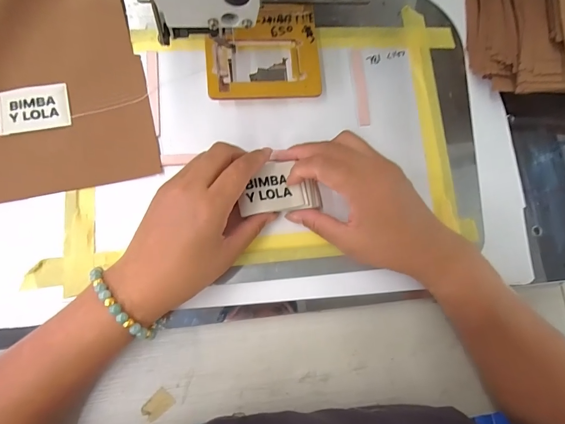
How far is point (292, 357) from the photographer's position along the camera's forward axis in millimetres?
298

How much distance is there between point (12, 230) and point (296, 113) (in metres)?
0.290

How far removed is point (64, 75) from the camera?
29.7cm

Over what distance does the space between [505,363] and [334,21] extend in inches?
14.08

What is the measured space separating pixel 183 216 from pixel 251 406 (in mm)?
185

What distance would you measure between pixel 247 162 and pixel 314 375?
0.662ft

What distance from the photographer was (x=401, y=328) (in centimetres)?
30.6

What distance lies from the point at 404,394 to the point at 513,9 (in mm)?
375

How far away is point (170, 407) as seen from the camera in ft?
0.919

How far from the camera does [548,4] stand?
0.964 feet

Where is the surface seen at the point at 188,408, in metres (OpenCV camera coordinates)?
(-0.082, 0.170, 0.282)

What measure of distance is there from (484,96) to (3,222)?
491 millimetres

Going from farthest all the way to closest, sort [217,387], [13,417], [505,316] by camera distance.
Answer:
[217,387] → [505,316] → [13,417]

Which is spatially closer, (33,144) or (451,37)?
(33,144)

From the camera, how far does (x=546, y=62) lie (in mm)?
302

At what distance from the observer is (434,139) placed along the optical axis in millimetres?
333

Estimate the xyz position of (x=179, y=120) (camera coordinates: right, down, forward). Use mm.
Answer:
(-97, -85, 306)

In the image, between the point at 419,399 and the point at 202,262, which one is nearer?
the point at 202,262

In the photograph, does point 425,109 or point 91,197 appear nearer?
point 91,197

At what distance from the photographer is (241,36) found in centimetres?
30.9

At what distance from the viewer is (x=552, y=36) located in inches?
11.47

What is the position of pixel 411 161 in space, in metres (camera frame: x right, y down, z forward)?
(0.130, -0.051, 0.329)

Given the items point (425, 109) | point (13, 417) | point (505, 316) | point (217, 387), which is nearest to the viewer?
point (13, 417)
